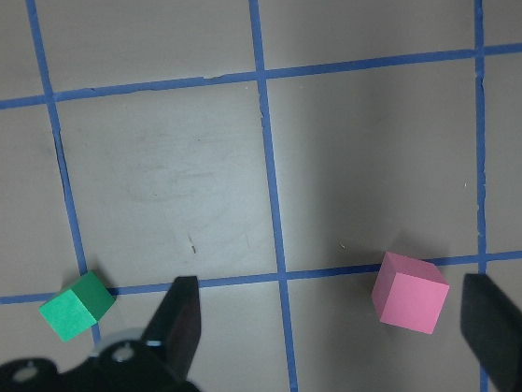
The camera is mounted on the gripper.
If the image were flipped only top to bottom, which side of the pink cube seen at <410, 290> would the green cube seen at <78, 307> be on, left or right?
Left

If a card slides sideways across the lens and the pink cube seen at <410, 290> is still visible after the green cube seen at <78, 307> is hidden, which side did the card come from, left or right?
Left

